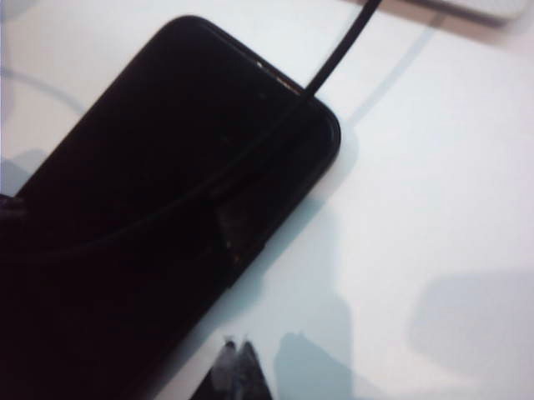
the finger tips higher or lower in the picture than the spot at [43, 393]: higher
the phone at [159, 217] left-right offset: 0.03 m left
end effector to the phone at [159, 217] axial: 0.05 m
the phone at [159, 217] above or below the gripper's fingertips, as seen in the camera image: above
